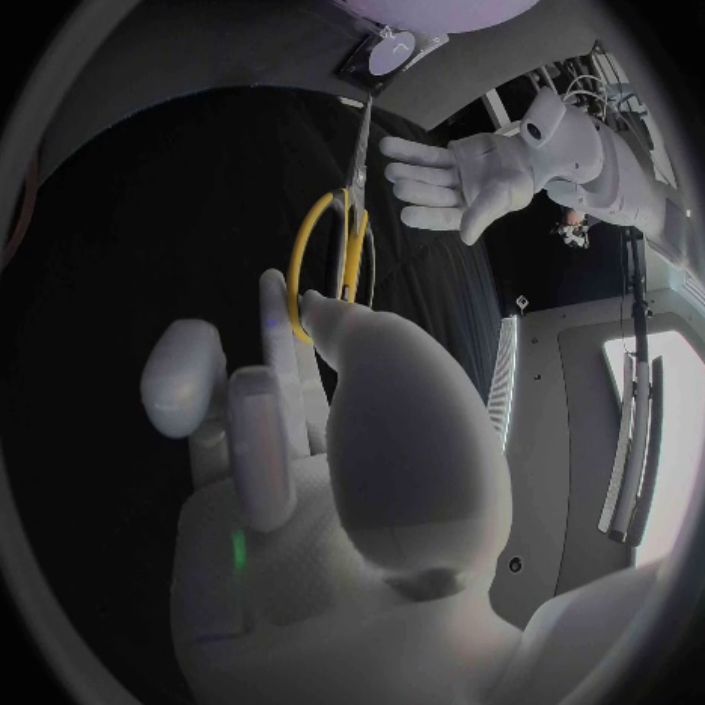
[request] Estimate how far from the lens the point at <517, 320> is. In inches, please.
[reply] 83.9 inches.
[request] I'd like the distance from the camera to the point at <255, 201>. In inches, please.
[reply] 17.0 inches.
[request] Depth estimate for the point at <460, 299>, please. In inches, please.
[reply] 49.7 inches.
[request] What's the distance from my viewpoint to the point at <308, 274>? In inches, please.
[reply] 20.8 inches.
[request] Identify whichever of the point at <369, 205> and the point at <463, 359> lies farther from the camera.
[reply] The point at <463, 359>.
[request] So how far away from us is the point at <207, 189> in this picture? In inches, please.
[reply] 13.7 inches.
